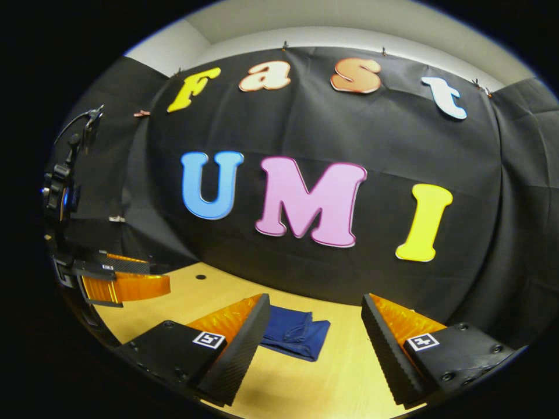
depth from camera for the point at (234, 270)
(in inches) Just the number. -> 33.3
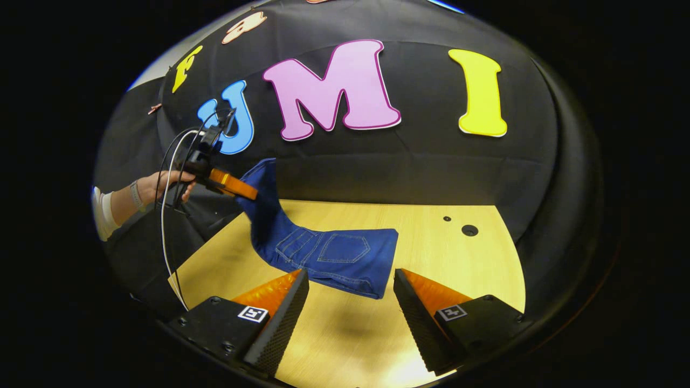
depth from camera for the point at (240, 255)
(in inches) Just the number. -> 18.7
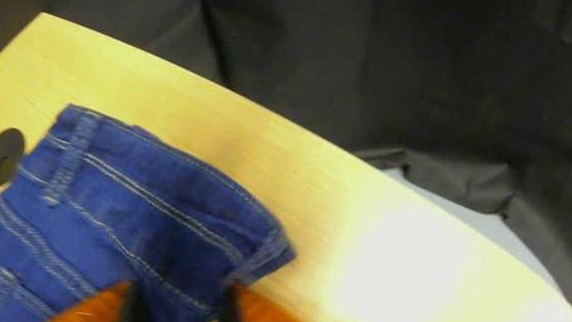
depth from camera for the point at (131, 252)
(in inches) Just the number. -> 5.7
